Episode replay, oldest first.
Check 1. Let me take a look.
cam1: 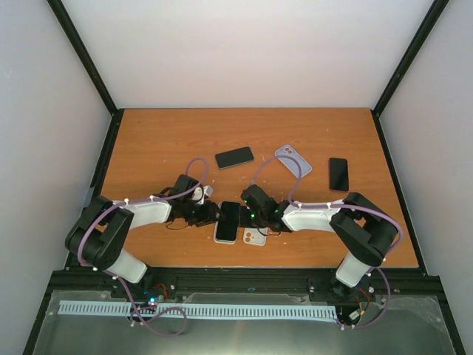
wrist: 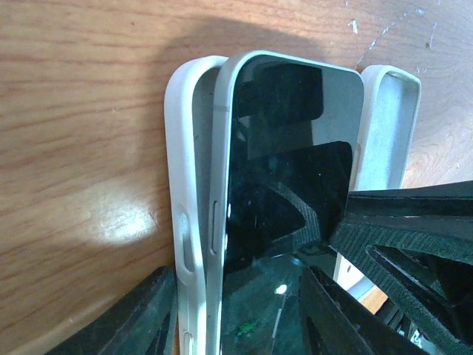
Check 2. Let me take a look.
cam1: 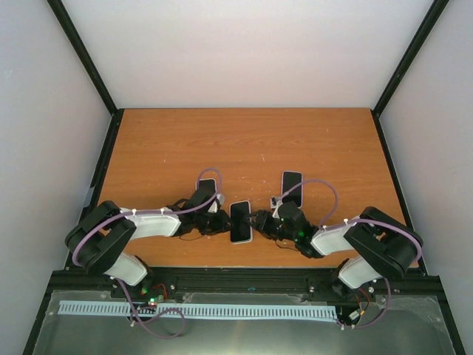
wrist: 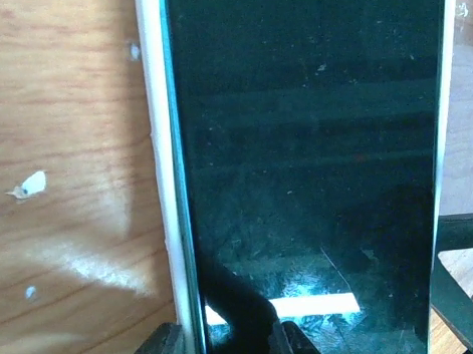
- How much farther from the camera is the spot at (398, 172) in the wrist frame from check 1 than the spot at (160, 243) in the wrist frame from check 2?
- 11.1 cm
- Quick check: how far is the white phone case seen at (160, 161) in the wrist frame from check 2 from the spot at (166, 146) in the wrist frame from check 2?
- approximately 0.4 cm
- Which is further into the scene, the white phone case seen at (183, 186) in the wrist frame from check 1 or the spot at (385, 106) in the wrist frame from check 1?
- the spot at (385, 106) in the wrist frame from check 1
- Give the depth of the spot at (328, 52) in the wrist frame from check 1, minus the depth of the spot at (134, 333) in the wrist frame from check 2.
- 3.9 cm
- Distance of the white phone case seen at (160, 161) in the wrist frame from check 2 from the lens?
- approximately 8.3 cm
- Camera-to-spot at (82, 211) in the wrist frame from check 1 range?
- approximately 7.4 cm
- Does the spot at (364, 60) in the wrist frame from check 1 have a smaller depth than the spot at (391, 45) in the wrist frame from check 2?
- no
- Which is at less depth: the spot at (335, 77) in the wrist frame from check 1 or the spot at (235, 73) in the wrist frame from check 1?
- the spot at (235, 73) in the wrist frame from check 1
